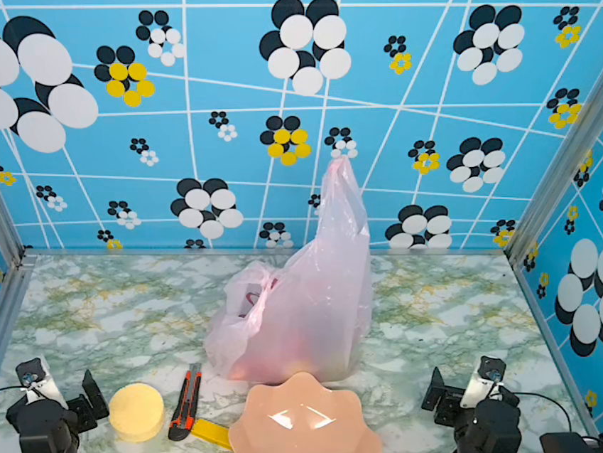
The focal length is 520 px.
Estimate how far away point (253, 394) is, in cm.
93.4
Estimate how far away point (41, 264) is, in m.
1.213
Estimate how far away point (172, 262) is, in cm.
121.2
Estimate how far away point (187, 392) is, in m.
0.989
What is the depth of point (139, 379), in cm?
101.9
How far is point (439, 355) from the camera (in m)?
1.051
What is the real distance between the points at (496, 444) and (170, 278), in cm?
72.8
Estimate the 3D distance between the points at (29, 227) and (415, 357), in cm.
90.4
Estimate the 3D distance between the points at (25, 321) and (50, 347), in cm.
8.7
